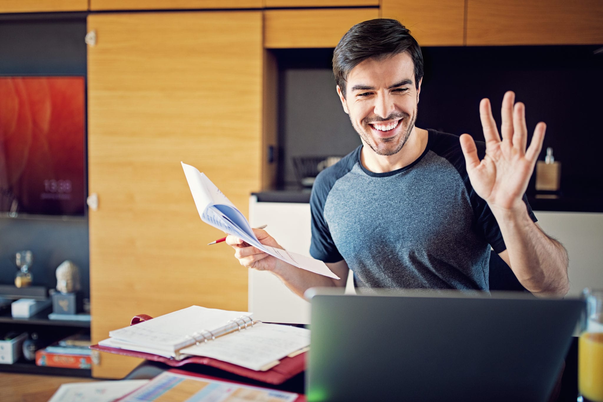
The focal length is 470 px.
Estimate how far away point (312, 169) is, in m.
2.55
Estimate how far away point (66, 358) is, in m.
2.42
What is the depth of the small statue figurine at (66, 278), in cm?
245.5
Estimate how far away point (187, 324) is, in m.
0.83
